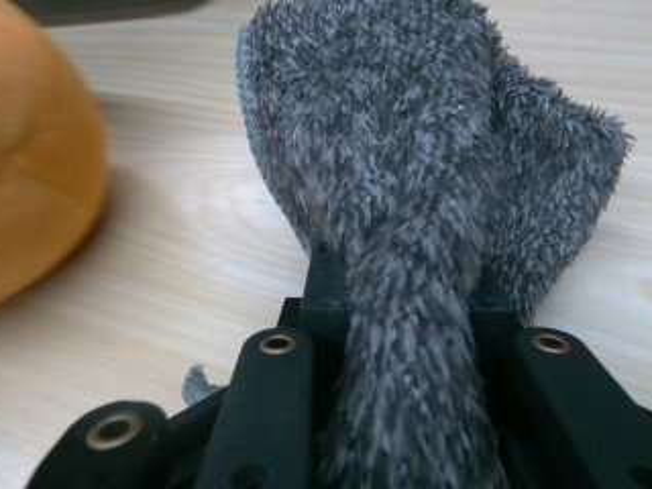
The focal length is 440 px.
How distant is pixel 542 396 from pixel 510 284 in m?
0.043

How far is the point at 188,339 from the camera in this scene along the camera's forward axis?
159 millimetres

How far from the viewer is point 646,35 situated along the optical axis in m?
0.195

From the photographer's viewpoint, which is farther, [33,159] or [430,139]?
[33,159]

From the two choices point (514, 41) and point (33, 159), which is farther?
point (514, 41)

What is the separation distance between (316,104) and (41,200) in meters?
0.105

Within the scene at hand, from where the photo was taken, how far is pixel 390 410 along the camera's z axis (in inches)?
2.44

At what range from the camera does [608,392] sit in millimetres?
59

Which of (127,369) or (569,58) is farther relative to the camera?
(569,58)

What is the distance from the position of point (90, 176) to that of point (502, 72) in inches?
5.77

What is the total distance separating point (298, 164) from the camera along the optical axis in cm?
10.0

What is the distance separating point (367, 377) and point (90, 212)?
0.146m

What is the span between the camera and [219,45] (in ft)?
0.807

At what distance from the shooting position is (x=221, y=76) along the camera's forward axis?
232mm

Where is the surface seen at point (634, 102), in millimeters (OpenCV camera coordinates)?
(130, -60, 177)

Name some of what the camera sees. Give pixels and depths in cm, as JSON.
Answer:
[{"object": "grey fuzzy cloth", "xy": [430, 131], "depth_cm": 9.2}]

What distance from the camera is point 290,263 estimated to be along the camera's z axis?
6.59 inches

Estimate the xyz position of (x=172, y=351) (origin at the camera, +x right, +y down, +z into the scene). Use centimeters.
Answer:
(-5.4, 3.7, 15.8)
